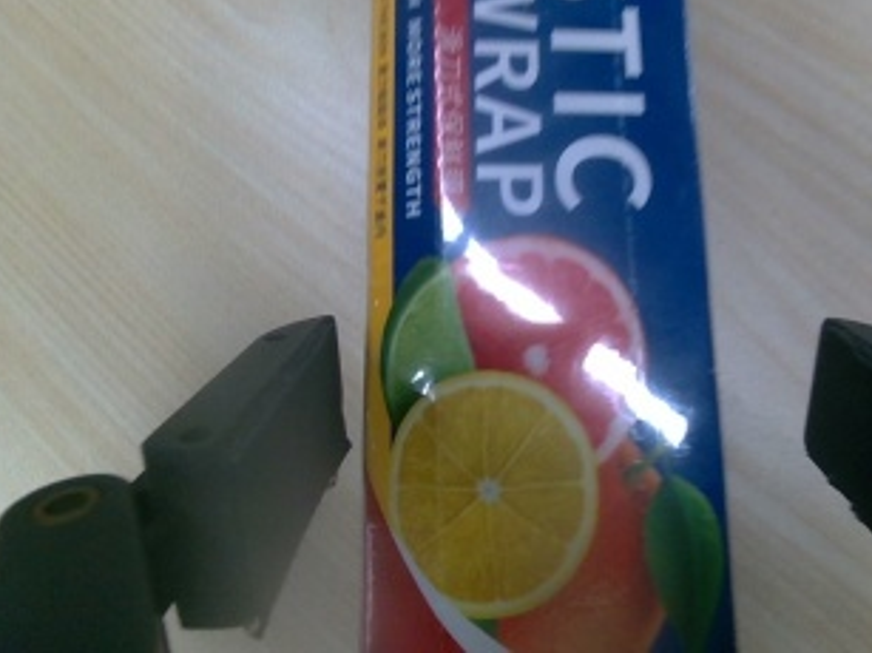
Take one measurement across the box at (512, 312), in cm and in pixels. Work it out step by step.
True span ≈ 4.8 cm
Edges: (370, 312), (708, 312)
Apparent span = 708 - 370 = 338 px
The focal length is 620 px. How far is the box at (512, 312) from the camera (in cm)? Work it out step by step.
Distance from the camera = focal length × true span / apparent span = 620 × 4.8 / 338 = 8.8 cm
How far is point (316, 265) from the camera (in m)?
0.145
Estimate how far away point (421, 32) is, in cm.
9.3
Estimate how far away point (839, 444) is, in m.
0.089
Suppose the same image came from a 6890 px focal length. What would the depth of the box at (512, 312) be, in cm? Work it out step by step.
Distance from the camera = focal length × true span / apparent span = 6890 × 4.8 / 338 = 97.8 cm
